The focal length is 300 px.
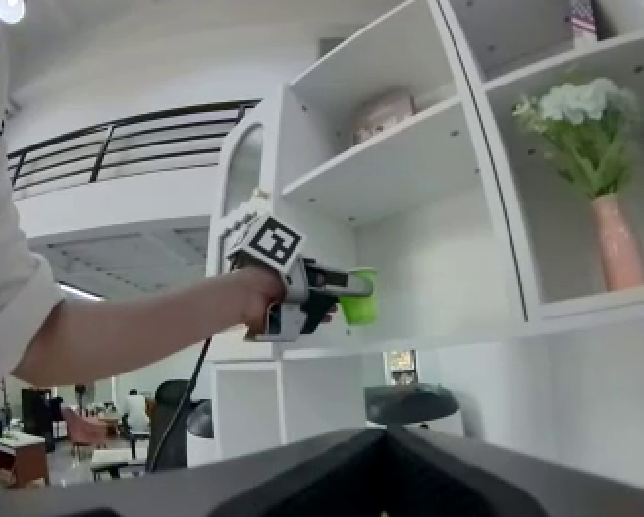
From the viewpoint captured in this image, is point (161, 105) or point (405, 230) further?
point (161, 105)

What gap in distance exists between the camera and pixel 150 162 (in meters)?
2.835

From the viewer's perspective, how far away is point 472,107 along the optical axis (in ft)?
1.101

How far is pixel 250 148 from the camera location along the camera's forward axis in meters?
0.768

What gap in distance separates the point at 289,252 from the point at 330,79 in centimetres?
52.5

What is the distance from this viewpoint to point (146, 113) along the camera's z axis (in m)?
3.022

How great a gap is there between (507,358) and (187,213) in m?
2.427

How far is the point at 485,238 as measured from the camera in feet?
1.677

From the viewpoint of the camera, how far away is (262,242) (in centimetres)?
37.1

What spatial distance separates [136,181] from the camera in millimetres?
2551

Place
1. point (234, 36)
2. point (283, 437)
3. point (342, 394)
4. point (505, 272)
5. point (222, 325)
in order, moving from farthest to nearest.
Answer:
point (234, 36)
point (342, 394)
point (283, 437)
point (222, 325)
point (505, 272)

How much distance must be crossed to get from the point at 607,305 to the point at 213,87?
3732 millimetres

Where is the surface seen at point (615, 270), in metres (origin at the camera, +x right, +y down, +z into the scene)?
(0.337, 0.010, 0.240)

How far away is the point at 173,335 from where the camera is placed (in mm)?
310

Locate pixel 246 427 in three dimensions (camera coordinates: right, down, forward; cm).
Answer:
(-20.1, 41.3, 68.4)

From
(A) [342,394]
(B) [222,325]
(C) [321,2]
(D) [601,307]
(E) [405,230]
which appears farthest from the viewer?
(C) [321,2]

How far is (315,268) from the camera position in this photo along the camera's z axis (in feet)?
1.299

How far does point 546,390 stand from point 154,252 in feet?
12.543

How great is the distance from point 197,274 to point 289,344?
4.017 m

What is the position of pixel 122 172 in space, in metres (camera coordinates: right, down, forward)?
(-2.071, -0.879, 2.856)

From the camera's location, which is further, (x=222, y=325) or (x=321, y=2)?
(x=321, y=2)

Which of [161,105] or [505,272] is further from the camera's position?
[161,105]

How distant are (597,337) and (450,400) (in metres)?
0.803
